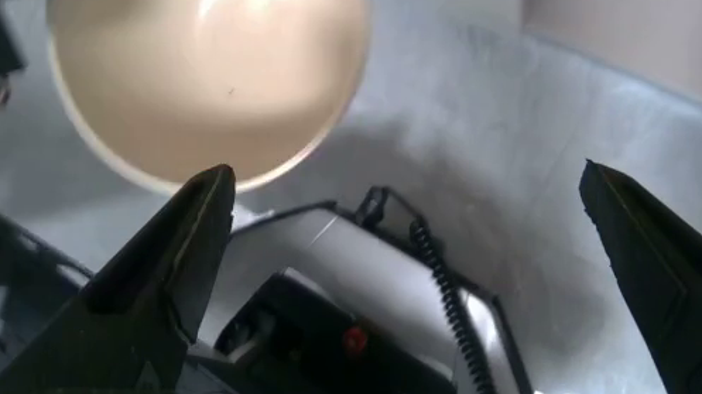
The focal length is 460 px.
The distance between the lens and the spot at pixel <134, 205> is 32.2 in.
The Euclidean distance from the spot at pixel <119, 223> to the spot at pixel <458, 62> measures 24.9 in.
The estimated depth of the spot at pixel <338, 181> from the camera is 32.4 in.
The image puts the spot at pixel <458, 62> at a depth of 29.5 in.
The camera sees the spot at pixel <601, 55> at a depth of 21.7 in.
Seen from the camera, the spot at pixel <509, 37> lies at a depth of 28.5 in.
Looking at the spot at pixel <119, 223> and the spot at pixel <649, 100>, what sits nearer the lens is the spot at pixel <649, 100>.
